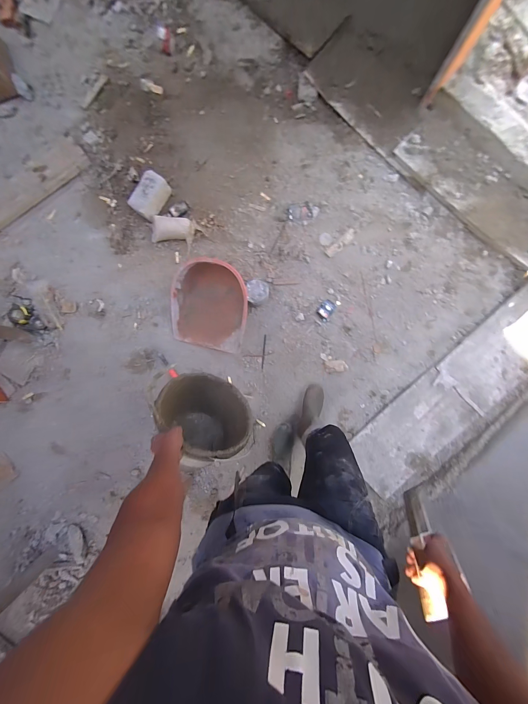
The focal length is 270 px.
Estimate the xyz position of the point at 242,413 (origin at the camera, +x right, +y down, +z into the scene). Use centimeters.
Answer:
(-7.0, 20.0, 88.1)

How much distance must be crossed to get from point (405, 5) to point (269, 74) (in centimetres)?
64.6

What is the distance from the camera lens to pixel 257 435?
135.6 cm

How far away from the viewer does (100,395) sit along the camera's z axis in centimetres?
139.7

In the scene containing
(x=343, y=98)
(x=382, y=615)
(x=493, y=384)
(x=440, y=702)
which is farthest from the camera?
(x=343, y=98)

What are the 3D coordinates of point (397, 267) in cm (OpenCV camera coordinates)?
(67.8, -43.0, 137.9)

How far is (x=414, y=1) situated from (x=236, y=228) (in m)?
1.22

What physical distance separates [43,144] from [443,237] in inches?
86.97

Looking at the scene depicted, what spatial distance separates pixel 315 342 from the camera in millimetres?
1366

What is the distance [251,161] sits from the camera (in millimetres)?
1425

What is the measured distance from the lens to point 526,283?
4.222 ft

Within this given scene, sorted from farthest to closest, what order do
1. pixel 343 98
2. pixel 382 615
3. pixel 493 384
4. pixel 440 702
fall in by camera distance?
pixel 343 98, pixel 493 384, pixel 382 615, pixel 440 702

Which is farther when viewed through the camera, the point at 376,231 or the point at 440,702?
the point at 376,231

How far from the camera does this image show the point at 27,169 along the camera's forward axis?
4.753 feet

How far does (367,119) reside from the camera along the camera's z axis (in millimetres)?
1392

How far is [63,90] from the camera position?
4.911 ft

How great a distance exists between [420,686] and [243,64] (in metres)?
2.15

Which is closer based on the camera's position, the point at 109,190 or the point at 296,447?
the point at 296,447

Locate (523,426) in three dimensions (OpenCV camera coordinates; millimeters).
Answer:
(1091, 313, 1137)

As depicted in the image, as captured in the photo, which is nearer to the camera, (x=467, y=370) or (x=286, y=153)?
(x=467, y=370)

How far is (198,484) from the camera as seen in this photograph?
4.428 feet

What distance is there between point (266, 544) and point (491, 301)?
153.4 cm

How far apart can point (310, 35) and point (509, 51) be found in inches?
45.64
